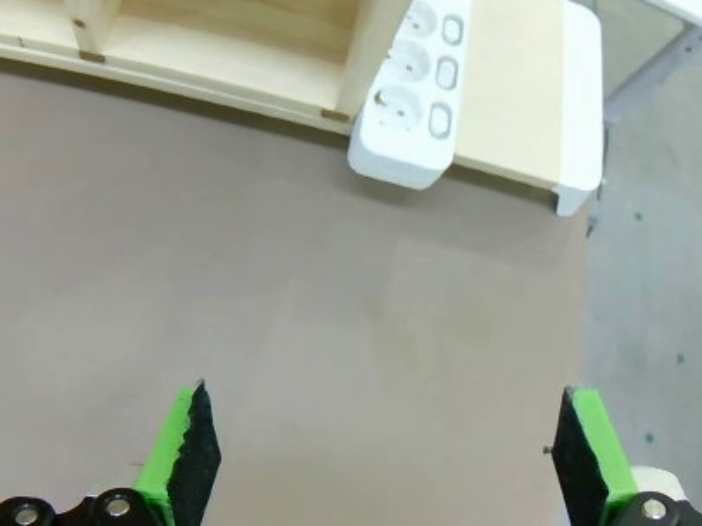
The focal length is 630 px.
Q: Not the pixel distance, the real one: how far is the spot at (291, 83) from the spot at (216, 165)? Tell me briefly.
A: 9.5 cm
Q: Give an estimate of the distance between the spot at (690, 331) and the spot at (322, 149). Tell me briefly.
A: ~148.4 cm
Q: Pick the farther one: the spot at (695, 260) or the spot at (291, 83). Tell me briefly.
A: It's the spot at (695, 260).
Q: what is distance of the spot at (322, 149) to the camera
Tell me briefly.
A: About 51.3 cm.
